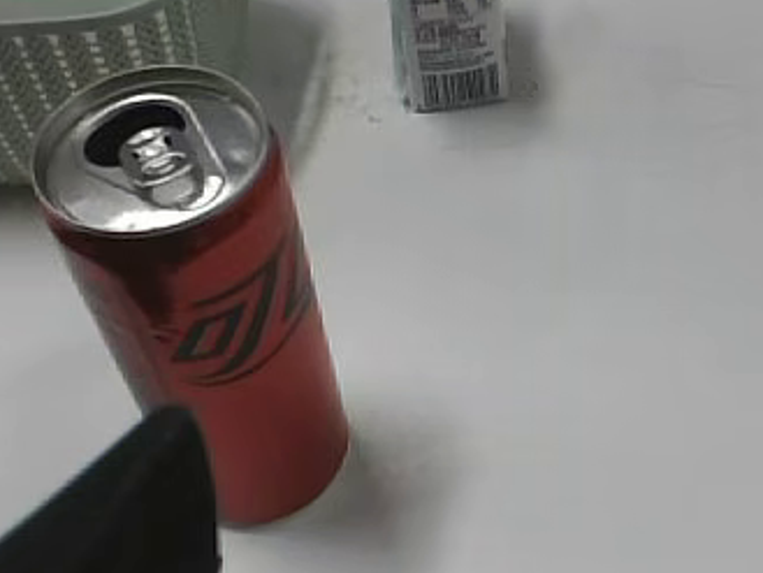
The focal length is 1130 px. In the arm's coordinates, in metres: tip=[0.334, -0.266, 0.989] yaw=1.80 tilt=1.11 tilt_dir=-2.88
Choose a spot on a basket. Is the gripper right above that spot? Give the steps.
Basket: pixel (5, 91)
Going straight down, the gripper lands: below the image
Error right in the image ≈ -0.175 m
Error up in the image ≈ 0.236 m
Image right, in the arm's axes = (cos(yaw), sin(yaw)) = (cos(1.80), sin(1.80)) = (-0.227, 0.974)
Image up, in the arm's axes = (-sin(yaw), cos(yaw)) = (-0.974, -0.227)
Move = error right × image right + error up × image up = -0.175 × (-0.227, 0.974) + 0.236 × (-0.974, -0.227) = (-0.190, -0.224) m
Goal = tip + move = (0.334, -0.266) + (-0.190, -0.224) = (0.144, -0.490) m
Distance to move = √((-0.190)² + (-0.224)²) = 0.294 m
Lined up (within 0.02 m)? 0.294 ≥ 0.02, so no
